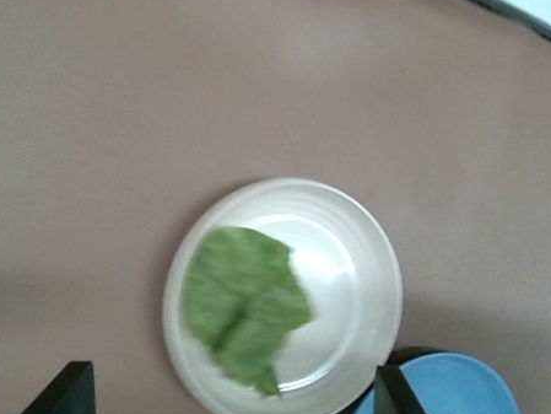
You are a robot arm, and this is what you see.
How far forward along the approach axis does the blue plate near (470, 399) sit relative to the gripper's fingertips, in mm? 270 millimeters
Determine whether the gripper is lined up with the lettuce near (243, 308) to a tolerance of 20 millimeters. No
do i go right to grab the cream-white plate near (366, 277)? Yes
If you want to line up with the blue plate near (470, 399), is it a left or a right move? Right
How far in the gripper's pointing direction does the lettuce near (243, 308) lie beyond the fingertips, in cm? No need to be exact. 19 centimeters
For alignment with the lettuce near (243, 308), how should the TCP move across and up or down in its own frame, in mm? Left: 6 millimeters, then down: 30 millimeters
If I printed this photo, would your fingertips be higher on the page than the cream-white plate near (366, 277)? No
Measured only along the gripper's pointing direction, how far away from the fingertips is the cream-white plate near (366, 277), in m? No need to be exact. 0.24 meters
